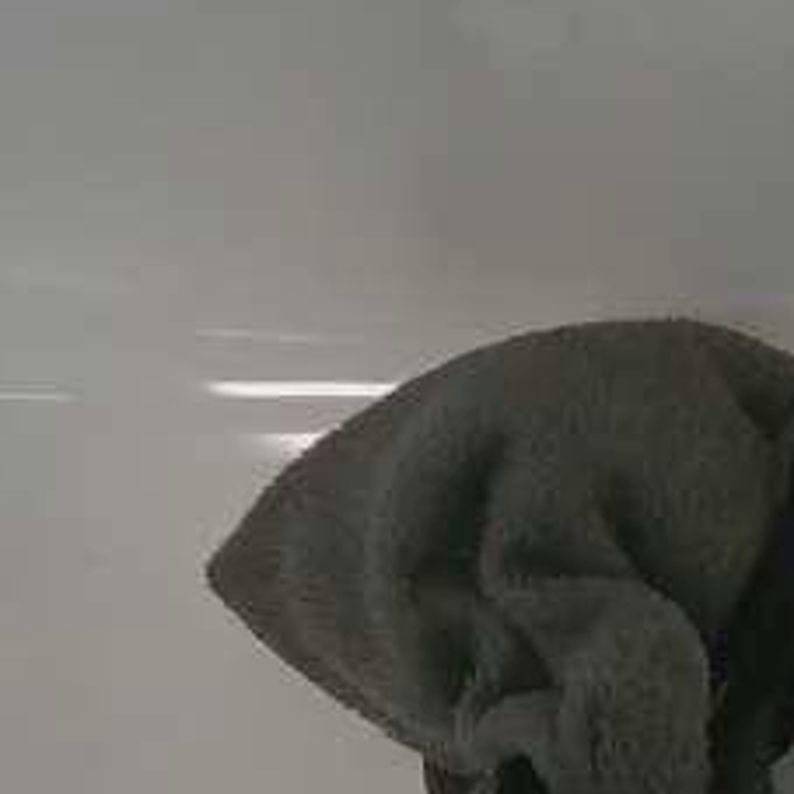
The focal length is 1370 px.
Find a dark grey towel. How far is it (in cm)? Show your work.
Pixel: (547, 557)
Edge pixels: (421, 752), (731, 334)
Size in the image = sqrt((731 - 421)^2 + (752 - 334)^2) = 520 px
Real size ≈ 8.3 cm
Depth = focal length * real size / size in the image = 1370 * 8.3 / 520 = 21.9 cm
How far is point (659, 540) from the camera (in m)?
0.211
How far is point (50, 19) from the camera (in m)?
0.232
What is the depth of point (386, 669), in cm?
21.3
